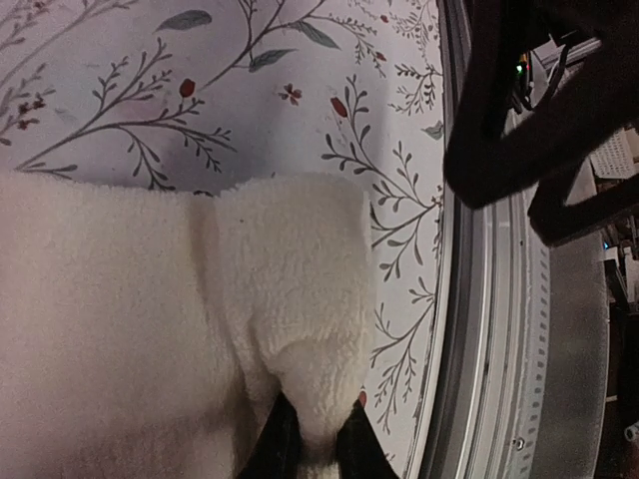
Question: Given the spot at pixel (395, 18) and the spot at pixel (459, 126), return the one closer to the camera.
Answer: The spot at pixel (459, 126)

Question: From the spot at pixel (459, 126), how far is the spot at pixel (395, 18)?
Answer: 18.7 cm

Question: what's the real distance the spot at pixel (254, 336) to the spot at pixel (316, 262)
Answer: 2.4 cm

